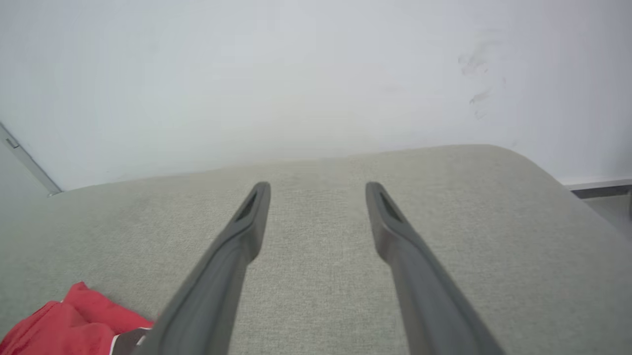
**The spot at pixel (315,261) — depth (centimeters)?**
From the viewpoint of this photo, the spot at pixel (315,261) is 27.1 cm away.

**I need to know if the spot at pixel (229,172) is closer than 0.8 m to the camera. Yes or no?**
Yes.

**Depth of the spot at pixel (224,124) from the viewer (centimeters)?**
The spot at pixel (224,124) has a depth from the camera of 65.7 cm.

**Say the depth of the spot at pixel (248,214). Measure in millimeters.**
The camera sees the spot at pixel (248,214) at a depth of 87 mm.

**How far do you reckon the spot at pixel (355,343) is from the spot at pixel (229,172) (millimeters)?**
Going straight from the spot at pixel (355,343) to the spot at pixel (229,172) covers 396 mm.

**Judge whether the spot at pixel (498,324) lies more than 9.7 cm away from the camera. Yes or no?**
Yes.

